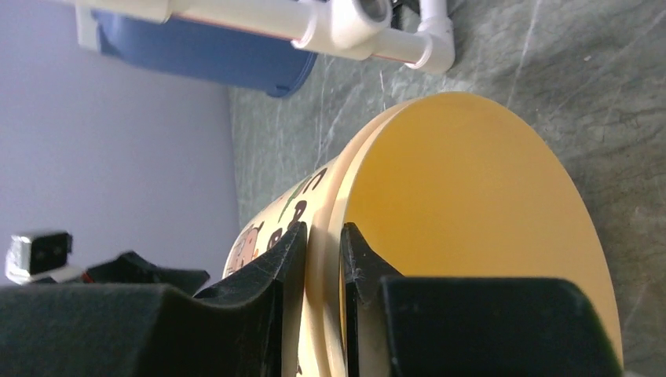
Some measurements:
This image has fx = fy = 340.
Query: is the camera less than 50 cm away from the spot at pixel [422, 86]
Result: yep
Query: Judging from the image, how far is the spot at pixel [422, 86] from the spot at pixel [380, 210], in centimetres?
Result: 21.4
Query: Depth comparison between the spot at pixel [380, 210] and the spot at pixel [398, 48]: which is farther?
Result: spot at pixel [398, 48]
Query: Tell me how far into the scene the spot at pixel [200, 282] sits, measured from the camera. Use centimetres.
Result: 38.7
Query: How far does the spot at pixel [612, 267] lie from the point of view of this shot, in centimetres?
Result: 24.7
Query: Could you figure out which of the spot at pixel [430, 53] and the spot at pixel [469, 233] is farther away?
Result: spot at pixel [430, 53]
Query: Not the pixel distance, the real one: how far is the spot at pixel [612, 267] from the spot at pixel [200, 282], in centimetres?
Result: 38.8
